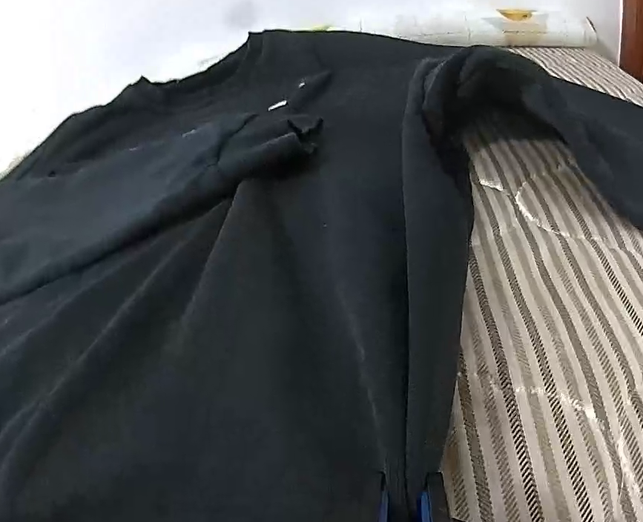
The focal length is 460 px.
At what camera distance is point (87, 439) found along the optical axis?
0.17 meters

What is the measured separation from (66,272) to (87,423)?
13.4 centimetres

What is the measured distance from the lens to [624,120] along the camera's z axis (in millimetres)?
283

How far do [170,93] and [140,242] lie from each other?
0.950 feet

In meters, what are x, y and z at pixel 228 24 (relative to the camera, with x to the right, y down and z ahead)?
(-0.134, -0.320, 0.545)

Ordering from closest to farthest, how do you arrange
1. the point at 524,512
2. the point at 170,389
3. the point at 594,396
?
the point at 524,512 < the point at 594,396 < the point at 170,389

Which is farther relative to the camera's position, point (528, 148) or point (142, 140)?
point (142, 140)

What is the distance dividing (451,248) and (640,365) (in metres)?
0.09

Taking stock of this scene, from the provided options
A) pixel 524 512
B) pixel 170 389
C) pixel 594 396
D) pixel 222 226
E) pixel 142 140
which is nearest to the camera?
pixel 524 512

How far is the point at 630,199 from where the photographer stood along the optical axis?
0.706ft

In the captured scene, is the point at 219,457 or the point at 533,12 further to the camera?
the point at 533,12

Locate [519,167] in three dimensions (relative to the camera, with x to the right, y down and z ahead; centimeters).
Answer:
(12.2, -6.4, 27.0)

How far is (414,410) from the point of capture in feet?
0.43

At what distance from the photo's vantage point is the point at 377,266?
0.20 m

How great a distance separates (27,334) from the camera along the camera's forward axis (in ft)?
0.76

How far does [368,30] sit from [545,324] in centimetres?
45.7

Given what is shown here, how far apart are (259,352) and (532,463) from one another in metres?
0.11

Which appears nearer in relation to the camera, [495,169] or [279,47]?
[495,169]

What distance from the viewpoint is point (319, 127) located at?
12.83 inches

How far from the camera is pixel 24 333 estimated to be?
0.776 ft

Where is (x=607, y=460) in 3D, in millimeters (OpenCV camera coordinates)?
(98, 65, 123)

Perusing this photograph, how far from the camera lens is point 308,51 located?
0.45m

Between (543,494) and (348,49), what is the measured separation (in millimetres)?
438
